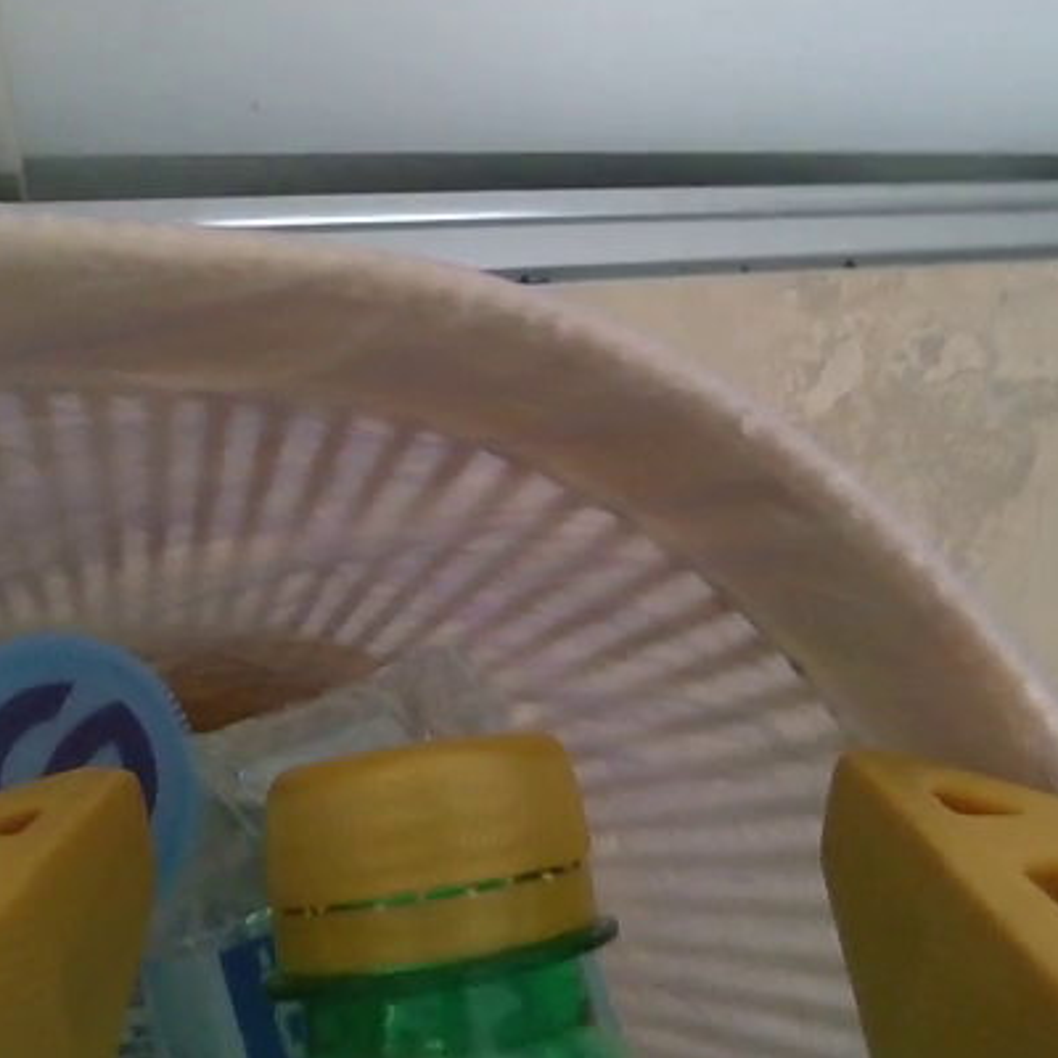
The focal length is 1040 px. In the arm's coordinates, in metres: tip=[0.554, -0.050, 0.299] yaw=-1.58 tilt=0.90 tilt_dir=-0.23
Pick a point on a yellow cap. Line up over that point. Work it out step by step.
Yellow cap: pixel (421, 855)
Spot straight below the gripper: (466, 805)
Gap right in the image ≈ -0.004 m
Gap up in the image ≈ -0.005 m
Image right, in the arm's axes = (cos(yaw), sin(yaw)) = (cos(-1.58), sin(-1.58)) = (-0.009, -1.000)
Image up, in the arm's axes = (-sin(yaw), cos(yaw)) = (1.000, -0.009)
Move = gap right × image right + gap up × image up = -0.004 × (-0.009, -1.000) + (-0.005) × (1.000, -0.009) = (-0.005, 0.004) m
New position = tip + move = (0.554, -0.050) + (-0.005, 0.004) = (0.549, -0.046) m
Distance to move = √((-0.005)² + 0.004²) = 0.006 m
Lined up before moving (within 0.02 m)? 0.006 < 0.02, so yes
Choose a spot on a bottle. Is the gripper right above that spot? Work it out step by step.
Bottle: pixel (440, 924)
Spot straight below the gripper: (466, 805)
Gap right in the image ≈ -0.002 m
Gap up in the image ≈ -0.011 m
Image right, in the arm's axes = (cos(yaw), sin(yaw)) = (cos(-1.58), sin(-1.58)) = (-0.009, -1.000)
Image up, in the arm's axes = (-sin(yaw), cos(yaw)) = (1.000, -0.009)
Move = gap right × image right + gap up × image up = -0.002 × (-0.009, -1.000) + (-0.011) × (1.000, -0.009) = (-0.011, 0.002) m
New position = tip + move = (0.554, -0.050) + (-0.011, 0.002) = (0.543, -0.048) m
Distance to move = √((-0.011)² + 0.002²) = 0.011 m
Lined up (within 0.02 m)? 0.011 < 0.02, so yes
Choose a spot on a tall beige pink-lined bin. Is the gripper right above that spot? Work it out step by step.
Tall beige pink-lined bin: pixel (564, 538)
Spot straight below the gripper: (466, 805)
Gap right in the image ≈ 0.019 m
Gap up in the image ≈ 0.034 m
Image right, in the arm's axes = (cos(yaw), sin(yaw)) = (cos(-1.58), sin(-1.58)) = (-0.009, -1.000)
Image up, in the arm's axes = (-sin(yaw), cos(yaw)) = (1.000, -0.009)
Move = gap right × image right + gap up × image up = 0.019 × (-0.009, -1.000) + 0.034 × (1.000, -0.009) = (0.034, -0.019) m
New position = tip + move = (0.554, -0.050) + (0.034, -0.019) = (0.588, -0.069) m
Distance to move = √(0.034² + (-0.019)²) = 0.039 m
Lined up (within 0.02 m)? 0.039 ≥ 0.02, so no
